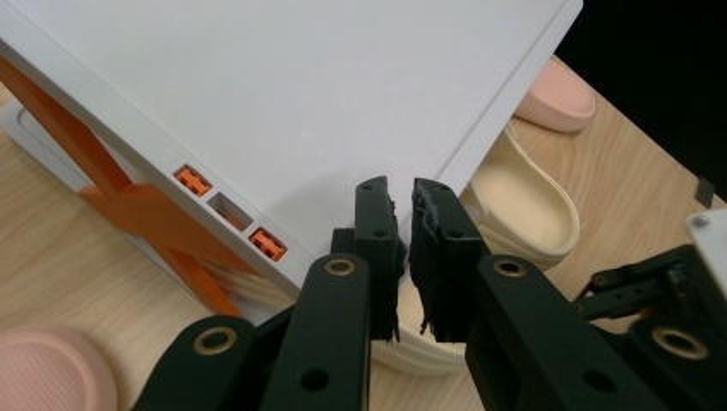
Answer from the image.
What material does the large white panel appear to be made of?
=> It appears to be plastic.
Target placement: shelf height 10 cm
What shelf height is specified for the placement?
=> The specified shelf height is 10 cm.
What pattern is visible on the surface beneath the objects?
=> A light wood grain.
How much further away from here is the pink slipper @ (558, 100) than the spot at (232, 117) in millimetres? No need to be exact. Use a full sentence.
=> The depth offset of the pink slipper @ (558, 100) relative to the spot at (232, 117) is 292mm.
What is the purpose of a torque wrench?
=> A torque wrench is used to tighten a fastener to a specified torque.
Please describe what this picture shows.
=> A dark robotic gripper is positioned over a white panel with orange supports, with cream and pink slippers resting on the wood-patterned surface around it.
